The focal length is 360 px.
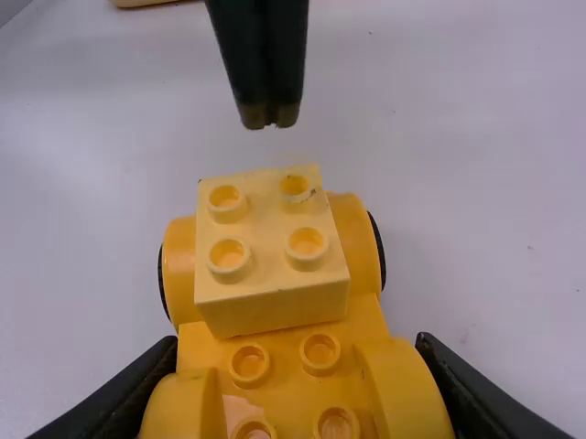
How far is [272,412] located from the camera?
2.99 inches

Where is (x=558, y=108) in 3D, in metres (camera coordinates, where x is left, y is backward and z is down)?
(-0.125, -0.168, -0.054)

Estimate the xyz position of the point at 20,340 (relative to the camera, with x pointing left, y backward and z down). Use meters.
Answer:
(0.090, -0.117, 0.039)

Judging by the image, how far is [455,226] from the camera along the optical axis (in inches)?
5.08

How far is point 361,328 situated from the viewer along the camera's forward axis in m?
0.087

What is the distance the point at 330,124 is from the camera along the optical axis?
0.582ft

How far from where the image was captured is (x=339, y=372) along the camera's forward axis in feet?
0.264

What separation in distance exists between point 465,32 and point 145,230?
8.95 inches

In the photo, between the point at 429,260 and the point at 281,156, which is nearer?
the point at 429,260

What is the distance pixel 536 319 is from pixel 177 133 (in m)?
0.173

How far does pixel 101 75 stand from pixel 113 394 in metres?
0.245

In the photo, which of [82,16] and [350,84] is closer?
[350,84]

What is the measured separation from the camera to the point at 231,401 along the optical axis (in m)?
0.078

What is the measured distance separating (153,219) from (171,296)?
6.6 centimetres

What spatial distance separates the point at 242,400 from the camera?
7.8 cm

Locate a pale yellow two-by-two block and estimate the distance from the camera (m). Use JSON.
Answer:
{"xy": [270, 257], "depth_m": 0.079}

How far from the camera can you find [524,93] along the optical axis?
178 millimetres

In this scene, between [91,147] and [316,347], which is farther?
[91,147]
